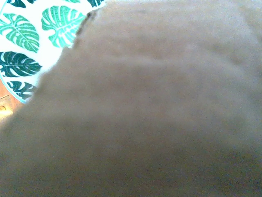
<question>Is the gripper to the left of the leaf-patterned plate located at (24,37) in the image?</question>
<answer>No.</answer>
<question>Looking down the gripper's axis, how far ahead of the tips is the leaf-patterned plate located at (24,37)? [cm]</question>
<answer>8.7</answer>
